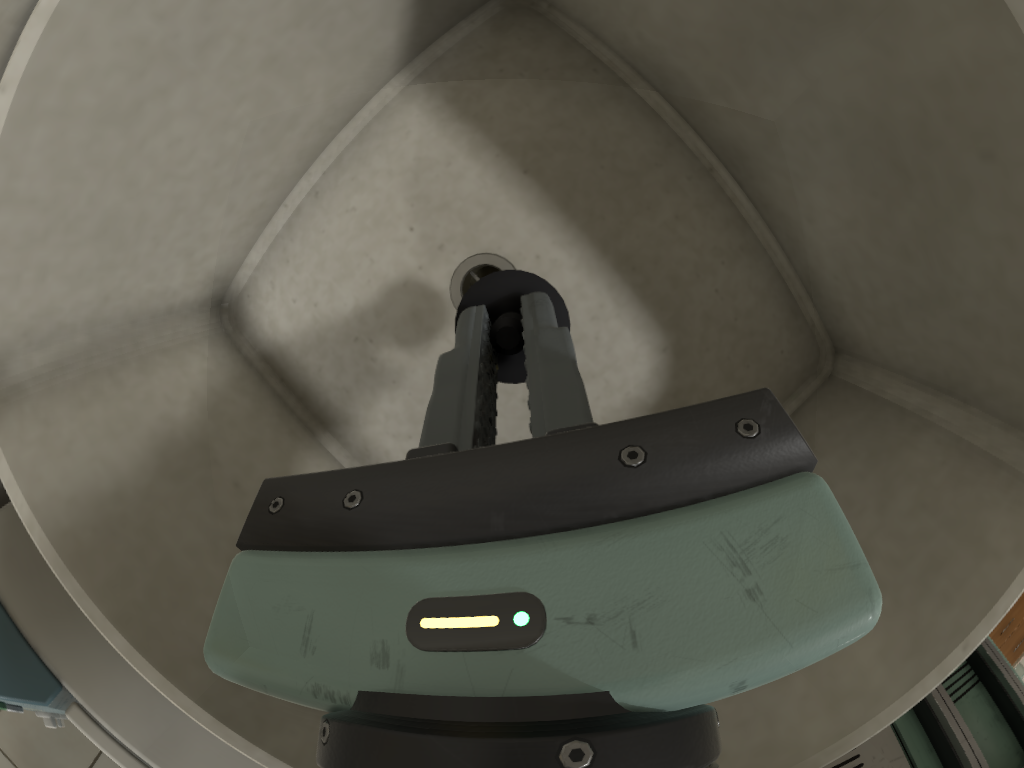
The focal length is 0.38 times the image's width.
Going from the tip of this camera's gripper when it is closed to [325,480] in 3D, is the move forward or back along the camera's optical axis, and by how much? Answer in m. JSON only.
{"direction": "back", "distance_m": 0.079}

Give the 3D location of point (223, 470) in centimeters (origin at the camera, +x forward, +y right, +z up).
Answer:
(19.0, -17.8, -5.3)

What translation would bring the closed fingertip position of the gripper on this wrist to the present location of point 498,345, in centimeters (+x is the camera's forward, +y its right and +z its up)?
(-1.4, -0.4, -1.1)

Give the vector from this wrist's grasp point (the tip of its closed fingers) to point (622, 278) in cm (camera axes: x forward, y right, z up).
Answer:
(7.6, 6.9, 4.1)

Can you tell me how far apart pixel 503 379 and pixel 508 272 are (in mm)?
45

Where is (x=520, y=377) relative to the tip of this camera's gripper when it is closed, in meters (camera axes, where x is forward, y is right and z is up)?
(0.012, 0.005, -0.022)

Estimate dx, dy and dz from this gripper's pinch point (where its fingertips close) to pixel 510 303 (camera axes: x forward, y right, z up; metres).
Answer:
(0.002, 0.001, 0.008)

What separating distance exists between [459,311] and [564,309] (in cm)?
4.3

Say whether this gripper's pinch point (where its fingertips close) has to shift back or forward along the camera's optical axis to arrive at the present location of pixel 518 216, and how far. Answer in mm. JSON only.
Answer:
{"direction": "forward", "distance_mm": 70}

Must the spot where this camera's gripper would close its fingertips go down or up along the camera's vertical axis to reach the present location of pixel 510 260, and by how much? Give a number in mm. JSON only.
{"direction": "up", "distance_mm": 51}

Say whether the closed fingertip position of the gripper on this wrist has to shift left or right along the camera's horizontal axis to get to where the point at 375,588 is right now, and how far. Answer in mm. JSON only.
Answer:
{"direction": "left", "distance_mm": 19}

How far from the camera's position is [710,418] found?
0.06 metres

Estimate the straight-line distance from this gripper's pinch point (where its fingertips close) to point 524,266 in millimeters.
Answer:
93

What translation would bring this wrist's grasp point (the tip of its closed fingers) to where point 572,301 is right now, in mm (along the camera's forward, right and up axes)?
(83, 38, 26)

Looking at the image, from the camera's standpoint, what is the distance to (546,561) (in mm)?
48

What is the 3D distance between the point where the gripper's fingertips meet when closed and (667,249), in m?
0.13

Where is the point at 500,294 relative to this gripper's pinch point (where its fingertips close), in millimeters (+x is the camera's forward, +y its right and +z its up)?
(2, -3, 11)

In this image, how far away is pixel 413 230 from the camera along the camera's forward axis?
22.8 cm

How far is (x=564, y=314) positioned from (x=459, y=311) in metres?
0.04

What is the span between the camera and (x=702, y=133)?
184 millimetres
